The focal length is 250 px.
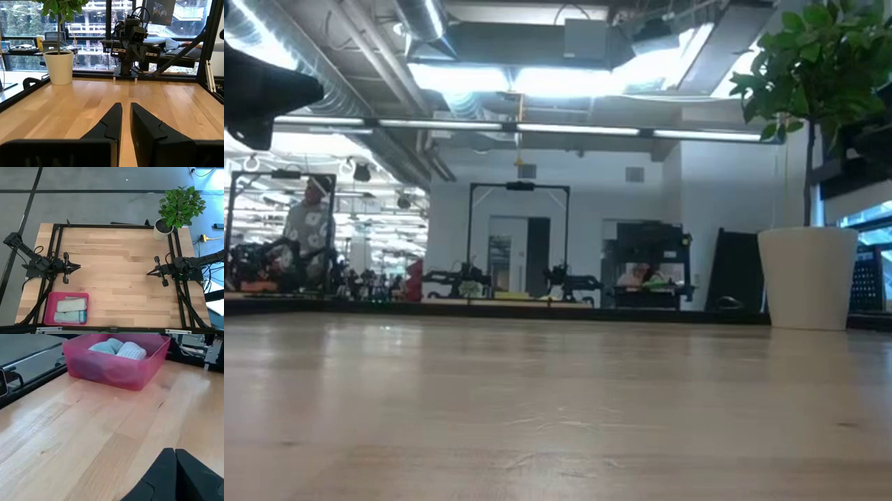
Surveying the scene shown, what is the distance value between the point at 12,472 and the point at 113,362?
0.918ft

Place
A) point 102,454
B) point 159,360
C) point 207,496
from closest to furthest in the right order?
1. point 207,496
2. point 102,454
3. point 159,360

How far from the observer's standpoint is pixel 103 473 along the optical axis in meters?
0.296

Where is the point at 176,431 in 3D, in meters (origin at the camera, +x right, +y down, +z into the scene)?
(0.103, 0.022, 0.382)

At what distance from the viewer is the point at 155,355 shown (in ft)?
1.748

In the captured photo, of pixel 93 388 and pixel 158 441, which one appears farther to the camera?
pixel 93 388

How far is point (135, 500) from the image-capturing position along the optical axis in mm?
63

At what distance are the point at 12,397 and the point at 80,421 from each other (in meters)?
0.135

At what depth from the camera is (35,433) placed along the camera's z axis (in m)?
0.361

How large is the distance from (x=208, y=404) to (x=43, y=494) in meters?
0.347

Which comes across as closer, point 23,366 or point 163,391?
point 163,391

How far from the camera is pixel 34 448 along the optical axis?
0.332m

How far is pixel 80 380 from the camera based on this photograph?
53.2cm

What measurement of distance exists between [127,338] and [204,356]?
0.731ft

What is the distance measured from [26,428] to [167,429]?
208mm

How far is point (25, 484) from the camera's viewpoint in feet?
0.910

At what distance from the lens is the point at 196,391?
52.1 cm

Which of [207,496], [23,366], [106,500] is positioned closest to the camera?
[207,496]

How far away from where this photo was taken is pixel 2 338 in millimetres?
3422

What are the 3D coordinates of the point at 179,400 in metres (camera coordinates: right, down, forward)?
(0.134, -0.035, 0.479)

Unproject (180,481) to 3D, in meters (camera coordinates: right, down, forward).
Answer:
(0.024, 0.022, 0.084)

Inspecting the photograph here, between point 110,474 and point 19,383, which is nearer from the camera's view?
point 110,474

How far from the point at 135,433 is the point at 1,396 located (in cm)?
22.3
